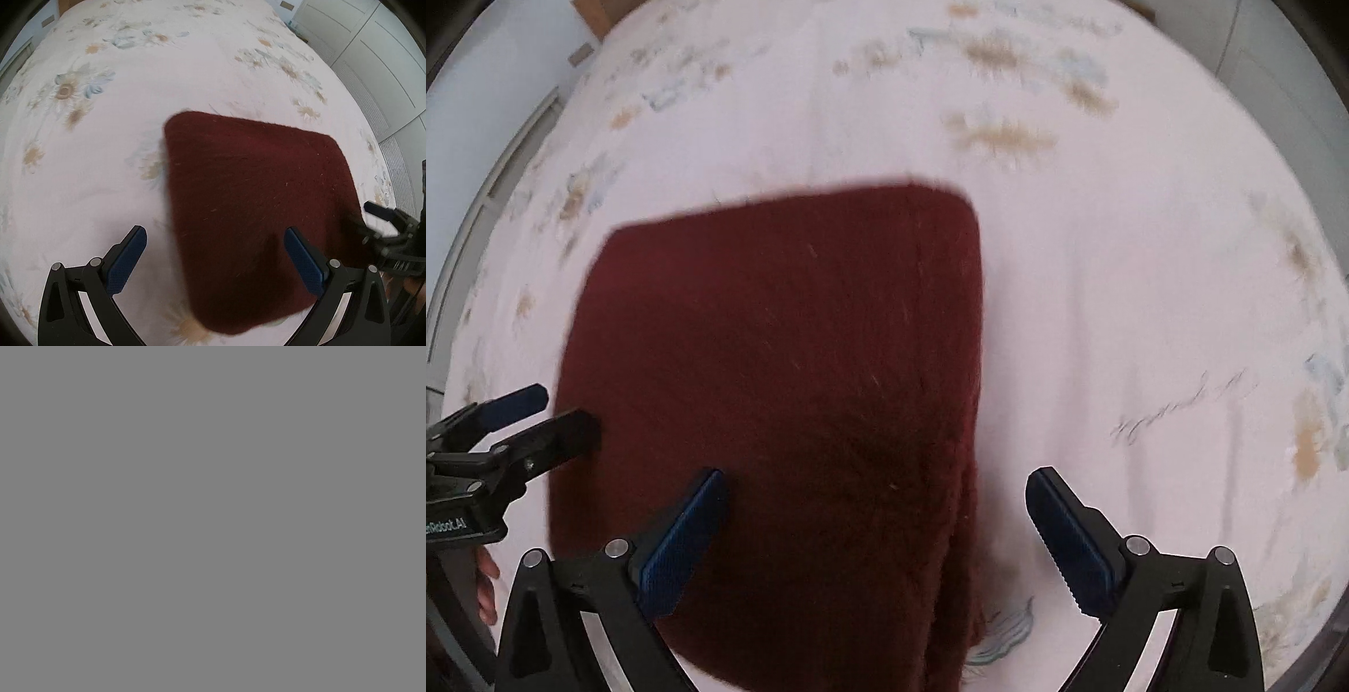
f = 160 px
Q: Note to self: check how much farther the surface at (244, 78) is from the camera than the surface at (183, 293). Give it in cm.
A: 11.8 cm
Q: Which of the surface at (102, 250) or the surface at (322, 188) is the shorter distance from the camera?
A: the surface at (102, 250)
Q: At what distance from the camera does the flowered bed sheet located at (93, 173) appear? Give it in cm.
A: 14.7 cm
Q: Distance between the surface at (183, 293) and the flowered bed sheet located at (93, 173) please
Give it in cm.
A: 15.9 cm
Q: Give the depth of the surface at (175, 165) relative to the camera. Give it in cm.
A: 14.7 cm
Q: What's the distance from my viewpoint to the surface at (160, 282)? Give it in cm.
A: 12.8 cm
